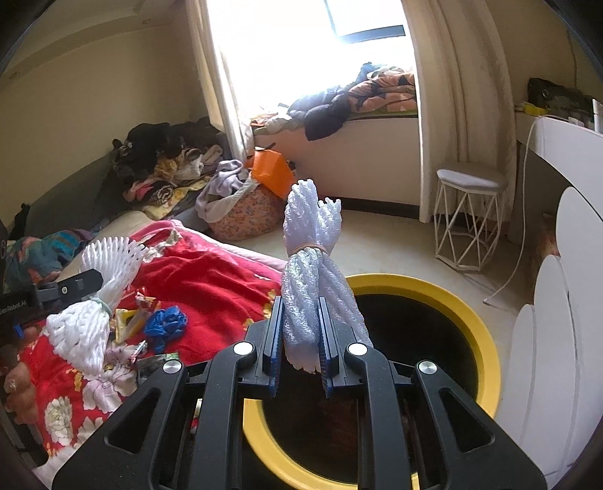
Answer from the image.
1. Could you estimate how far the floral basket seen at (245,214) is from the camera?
roughly 153 cm
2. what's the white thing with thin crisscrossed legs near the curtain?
a stool
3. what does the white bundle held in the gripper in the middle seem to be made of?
plastic foam or netting
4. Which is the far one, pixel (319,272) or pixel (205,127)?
pixel (205,127)
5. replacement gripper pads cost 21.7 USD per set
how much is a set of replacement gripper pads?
A set of replacement gripper pads costs 21.7 USD.
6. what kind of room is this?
It looks like a cluttered bedroom with clothes piled around.
